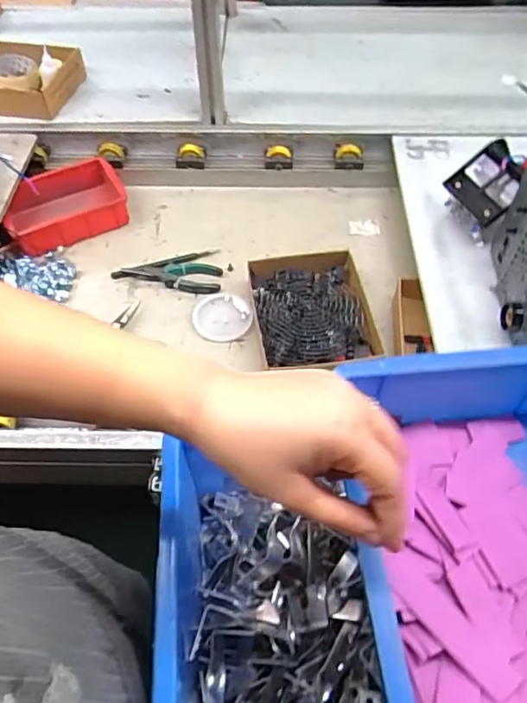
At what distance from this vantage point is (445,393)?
40.1 centimetres

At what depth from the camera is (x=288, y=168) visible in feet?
3.126

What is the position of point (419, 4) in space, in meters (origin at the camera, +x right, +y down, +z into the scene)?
(0.378, -0.840, 1.255)

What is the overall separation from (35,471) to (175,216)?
512 mm

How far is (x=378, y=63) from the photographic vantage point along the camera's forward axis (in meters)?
1.056

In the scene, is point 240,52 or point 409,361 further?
point 240,52

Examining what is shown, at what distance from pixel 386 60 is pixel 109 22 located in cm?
66.9

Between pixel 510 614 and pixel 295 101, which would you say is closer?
pixel 510 614

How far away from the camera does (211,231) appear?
3.009ft

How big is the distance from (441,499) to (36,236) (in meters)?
0.751

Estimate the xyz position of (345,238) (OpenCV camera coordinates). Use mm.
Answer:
(141, -195, 894)

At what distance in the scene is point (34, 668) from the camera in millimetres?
246

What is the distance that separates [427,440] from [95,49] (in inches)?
46.46

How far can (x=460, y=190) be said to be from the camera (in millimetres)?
768

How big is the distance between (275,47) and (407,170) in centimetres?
48.9

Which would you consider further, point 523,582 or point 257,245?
point 257,245

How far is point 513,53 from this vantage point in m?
1.096

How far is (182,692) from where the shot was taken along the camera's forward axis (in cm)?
40.2

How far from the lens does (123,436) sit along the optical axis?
58.4 cm

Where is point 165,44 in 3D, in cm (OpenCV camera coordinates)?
(-21.9, -68.6, 115.8)

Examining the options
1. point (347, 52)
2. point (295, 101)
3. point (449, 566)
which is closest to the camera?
point (449, 566)

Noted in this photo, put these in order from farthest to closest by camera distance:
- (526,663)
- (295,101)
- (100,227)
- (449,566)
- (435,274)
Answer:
(295,101)
(100,227)
(435,274)
(449,566)
(526,663)

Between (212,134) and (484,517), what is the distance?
811mm
